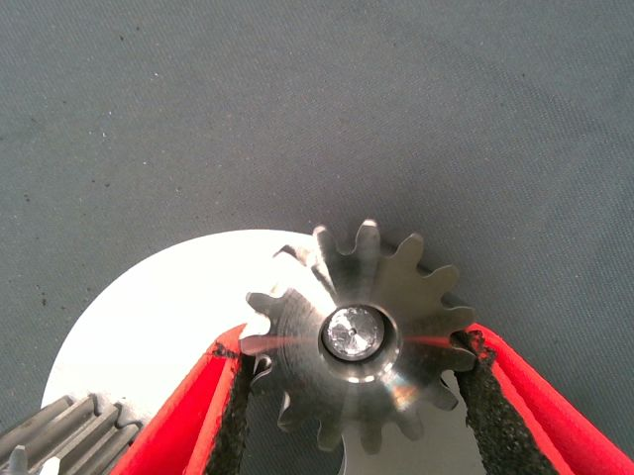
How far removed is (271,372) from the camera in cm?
7.6

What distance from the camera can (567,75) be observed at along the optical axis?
0.110m

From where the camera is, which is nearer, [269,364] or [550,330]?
[269,364]

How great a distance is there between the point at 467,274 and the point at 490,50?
6.6 centimetres

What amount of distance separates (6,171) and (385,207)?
0.118m

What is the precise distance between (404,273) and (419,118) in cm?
5.7

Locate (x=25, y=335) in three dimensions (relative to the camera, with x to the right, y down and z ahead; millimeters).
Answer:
(-95, 33, 121)

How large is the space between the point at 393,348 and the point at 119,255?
9.0 cm

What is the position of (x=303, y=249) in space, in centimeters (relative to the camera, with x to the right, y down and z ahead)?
(-0.4, 0.4, 7.8)

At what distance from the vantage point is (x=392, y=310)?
75 millimetres

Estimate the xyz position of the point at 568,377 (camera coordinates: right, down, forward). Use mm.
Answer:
(76, 45, 117)

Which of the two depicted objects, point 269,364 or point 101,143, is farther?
point 101,143

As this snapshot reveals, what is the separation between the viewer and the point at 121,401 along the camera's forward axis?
4.52 inches

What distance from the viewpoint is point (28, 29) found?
0.375 feet

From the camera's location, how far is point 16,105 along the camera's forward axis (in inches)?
4.57

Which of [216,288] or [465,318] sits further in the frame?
[216,288]

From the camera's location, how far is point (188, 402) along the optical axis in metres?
0.067

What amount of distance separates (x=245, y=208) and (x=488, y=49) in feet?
0.281

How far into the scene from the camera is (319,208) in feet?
0.379

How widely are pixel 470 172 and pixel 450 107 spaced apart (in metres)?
0.020

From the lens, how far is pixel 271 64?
0.112 metres
